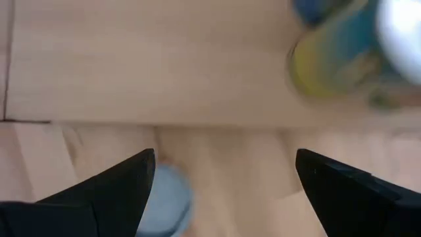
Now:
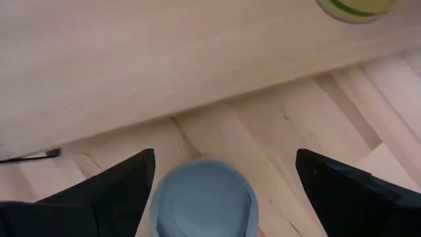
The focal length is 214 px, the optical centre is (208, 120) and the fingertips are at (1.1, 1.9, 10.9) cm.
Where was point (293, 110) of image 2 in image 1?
[249, 148]
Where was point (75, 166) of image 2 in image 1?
[61, 136]
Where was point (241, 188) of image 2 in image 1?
[185, 196]
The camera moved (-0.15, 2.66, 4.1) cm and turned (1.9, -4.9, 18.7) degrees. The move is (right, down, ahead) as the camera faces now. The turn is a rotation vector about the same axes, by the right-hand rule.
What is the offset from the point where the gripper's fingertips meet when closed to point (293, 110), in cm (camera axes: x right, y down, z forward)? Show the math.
In image 1: (249, 148)
Lens distortion: small
Without the rotation = (249, 148) rotated by (-1.9, 4.9, -18.7) degrees = (276, 138)
Shift in y = 138 − 110 = 28 px
Pixels from centre = 138 − 120 = 18 px
Depth = (focal length × move down − pixels from centre × move ahead) / shift = (214 × 2.66 − 18 × 4.1) / 28 = (569.24 − 73.8) / 28 = 495.44 / 28 = 17.7 cm
Right of the camera = (x − centre x) × depth / focal length = (293 − 208) × 17.7 / 214 = 7.0 cm
Down from the camera = (y − centre y) × depth / focal length = (110 − 120) × 17.7 / 214 = -0.8 cm
Offset = (right, down, depth) − fingertips = (7.0, -0.8, 17.7) − (1.1, 1.9, 10.9) = (5.9, -2.7, 6.8) cm
Between the fingers? no
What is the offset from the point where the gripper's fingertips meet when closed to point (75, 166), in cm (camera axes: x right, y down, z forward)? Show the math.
In image 1: (61, 136)
Lens distortion: small
Without the rotation = (61, 136) rotated by (-1.9, 4.9, -18.7) degrees = (99, 183)
Shift in x = 99 − 75 = 24 px
Pixels from centre = 99 − 208 = -109 px
Depth = (focal length × move right − pixels from centre × move ahead) / shift = (214 × (-0.15) − (-109) × 4.1) / 24 = (-32.1 − (-446.9)) / 24 = 414.8 / 24 = 17.3 cm
Right of the camera ≈ -10.9 cm
Down from the camera ≈ 3.8 cm
Offset = (right, down, depth) − fingertips = (-10.9, 3.8, 17.3) − (1.1, 1.9, 10.9) = (-12.0, 1.9, 6.4) cm
Between the fingers? no
